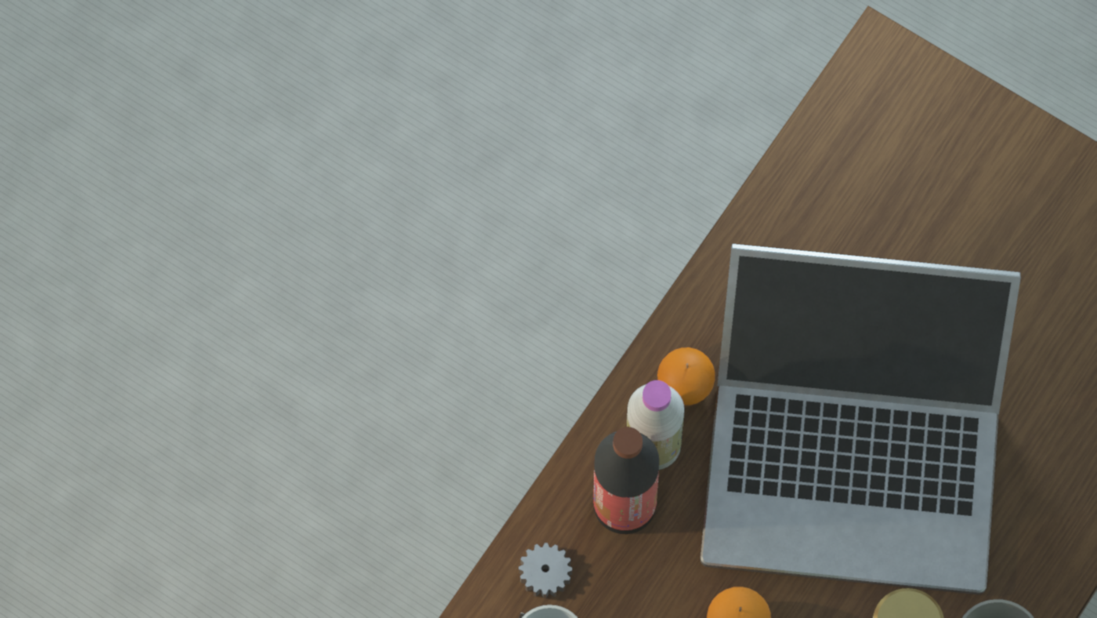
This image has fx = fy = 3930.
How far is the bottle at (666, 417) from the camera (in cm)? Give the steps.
Actual size ≈ 5.1 cm
Endpoints: (644, 434), (683, 405)
Apparent size = √((683 - 644)² + (434 - 405)²) = 49 px
Depth = focal length · actual size / apparent size = 3930 · 5.1 / 49 = 409.0 cm
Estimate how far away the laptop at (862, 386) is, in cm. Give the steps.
Actual size ≈ 34.6 cm
Endpoints: (843, 580), (876, 258)
Apparent size = √((876 - 843)² + (580 - 258)²) = 324 px
Depth = focal length · actual size / apparent size = 3930 · 34.6 / 324 = 419.7 cm
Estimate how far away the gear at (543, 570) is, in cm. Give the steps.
Actual size ≈ 5.2 cm
Endpoints: (521, 575), (568, 566)
Apparent size = √((568 - 521)² + (575 - 566)²) = 48 px
Depth = focal length · actual size / apparent size = 3930 · 5.2 / 48 = 425.8 cm
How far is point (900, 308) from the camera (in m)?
4.171
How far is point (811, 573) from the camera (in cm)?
418.5
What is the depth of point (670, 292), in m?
4.310
